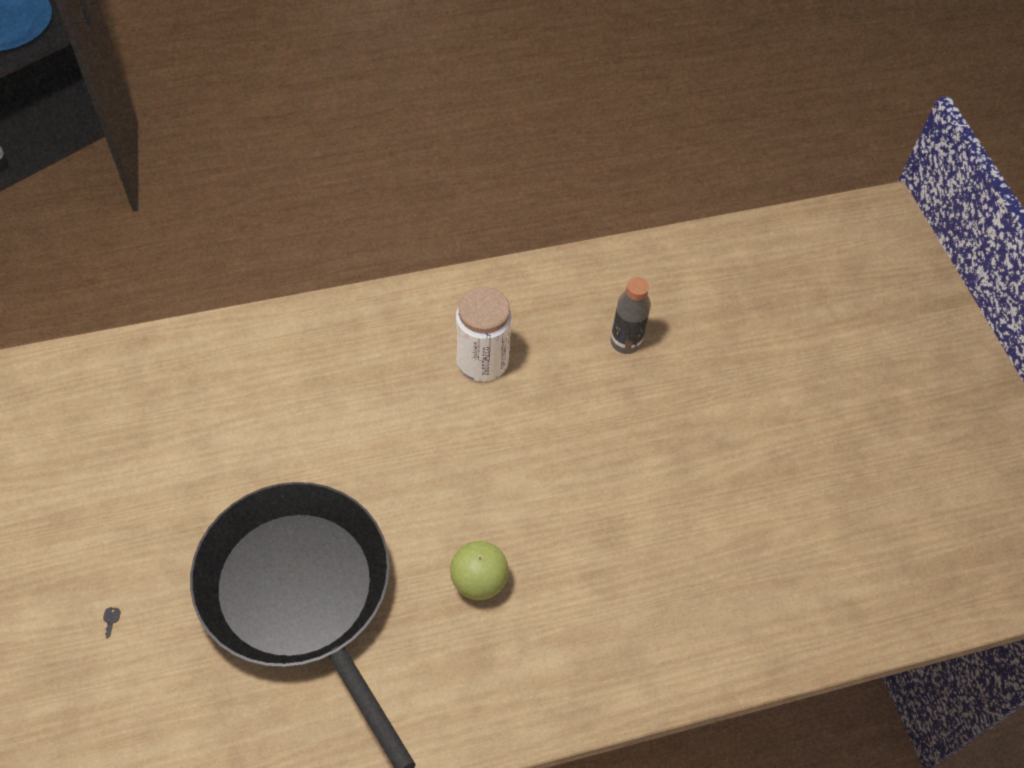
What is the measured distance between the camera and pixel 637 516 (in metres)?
1.484

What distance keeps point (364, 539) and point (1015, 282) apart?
97.1cm

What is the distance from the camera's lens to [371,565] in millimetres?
1420

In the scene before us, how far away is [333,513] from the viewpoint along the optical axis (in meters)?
1.451

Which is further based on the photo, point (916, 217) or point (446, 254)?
point (446, 254)

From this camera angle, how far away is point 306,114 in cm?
302.7

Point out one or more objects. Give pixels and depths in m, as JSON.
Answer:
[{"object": "bottle", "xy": [631, 317], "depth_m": 1.545}, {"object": "pan", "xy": [296, 585], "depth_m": 1.410}]

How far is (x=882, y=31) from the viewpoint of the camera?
129.84 inches

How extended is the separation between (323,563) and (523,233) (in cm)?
155.8

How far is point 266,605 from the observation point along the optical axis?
54.89 inches

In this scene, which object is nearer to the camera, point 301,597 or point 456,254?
point 301,597

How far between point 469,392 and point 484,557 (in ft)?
0.935

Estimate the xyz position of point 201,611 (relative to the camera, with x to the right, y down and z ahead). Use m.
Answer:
(-0.370, 0.271, 1.350)

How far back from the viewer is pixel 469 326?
4.861ft

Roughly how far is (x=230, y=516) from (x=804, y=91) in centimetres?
230.6

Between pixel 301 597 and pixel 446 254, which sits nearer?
pixel 301 597

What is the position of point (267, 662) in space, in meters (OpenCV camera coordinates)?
(-0.284, 0.324, 1.317)

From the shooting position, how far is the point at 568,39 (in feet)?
10.584
